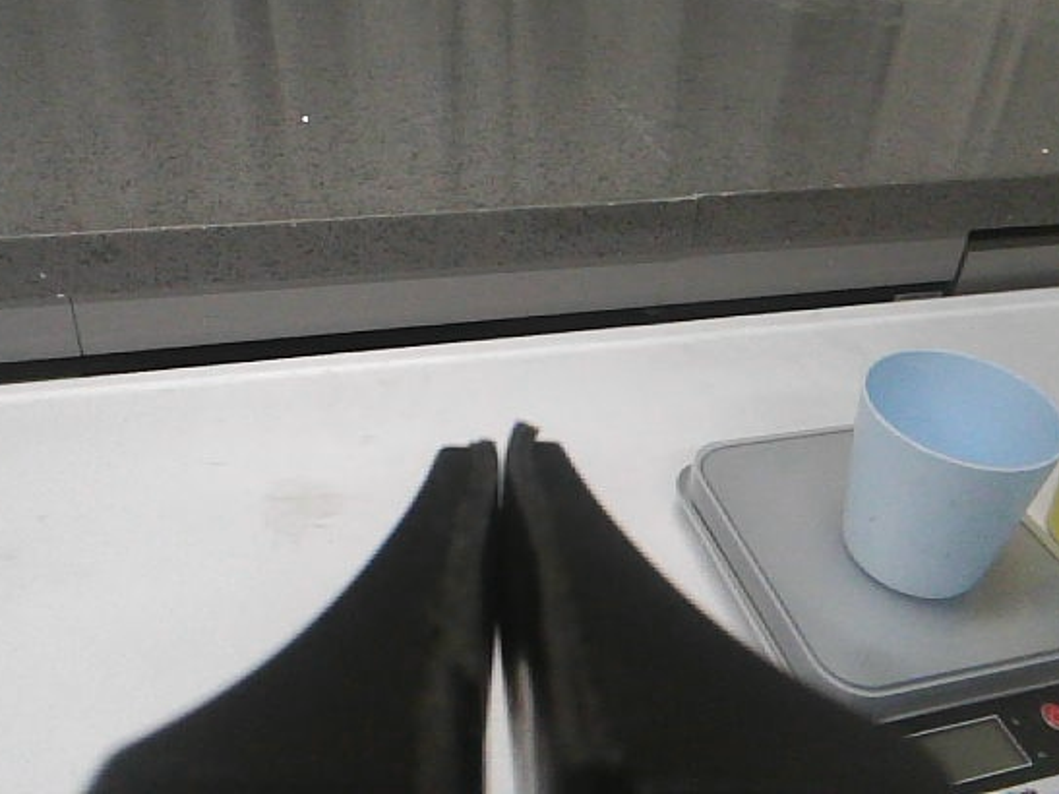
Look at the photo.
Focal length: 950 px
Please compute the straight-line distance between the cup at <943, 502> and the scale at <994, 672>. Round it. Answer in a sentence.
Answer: They're about 7 cm apart.
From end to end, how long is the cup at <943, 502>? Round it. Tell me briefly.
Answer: Probably 10 cm.
